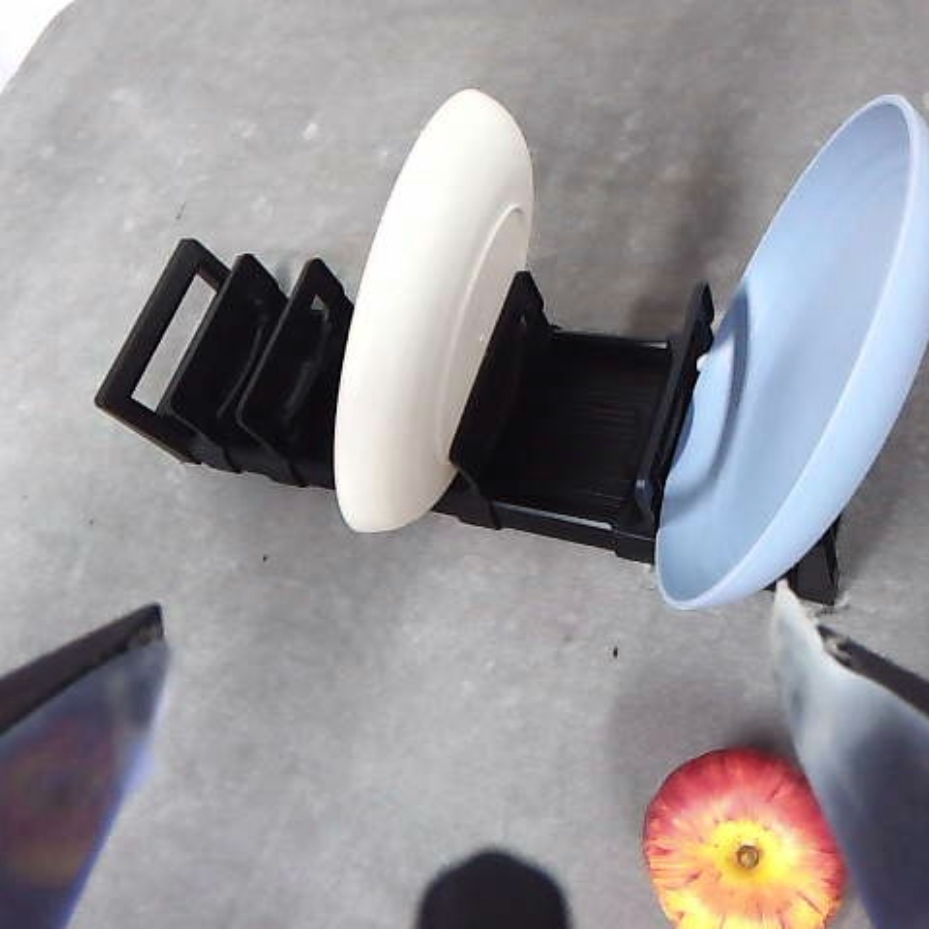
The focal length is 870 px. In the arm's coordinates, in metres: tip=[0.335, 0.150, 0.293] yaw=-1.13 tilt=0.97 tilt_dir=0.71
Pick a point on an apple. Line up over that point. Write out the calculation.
Apple: pixel (746, 842)
Going straight down, the gripper lands at: (686, 840)
Gap right in the image ≈ 0.019 m
Gap up in the image ≈ -0.001 m
Image right, in the arm's axes = (cos(yaw), sin(yaw)) = (cos(-1.13), sin(-1.13)) = (0.427, -0.904)
Image up, in the arm's axes = (-sin(yaw), cos(yaw)) = (0.904, 0.427)
Move = gap right · image right + gap up · image up = 0.019 · (0.427, -0.904) + (-0.001) · (0.904, 0.427) = (0.007, -0.018) m
Target = tip + move = (0.335, 0.150) + (0.007, -0.018) = (0.342, 0.132) m
Length of the move = √(0.007² + (-0.018)²) = 0.019 m
Lined up before the move (within 0.02 m)? 0.019 < 0.02, so yes
